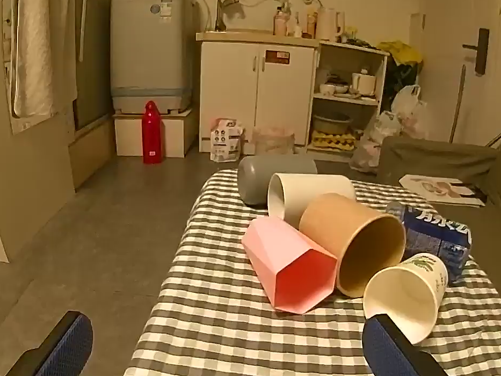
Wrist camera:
the depth move for the grey cup at pixel [265, 174] to reach the pink faceted cup at pixel [286, 265], relative to the camera, is closer
To get the plain white cup at pixel [305, 196] to the position of the grey cup at pixel [265, 174], move it in camera terms 40 millimetres to the left, 33 millimetres up and 58 millimetres forward.
The pink faceted cup at pixel [286, 265] is the target; the vertical direction the grey cup at pixel [265, 174] needs to travel in the image is down.
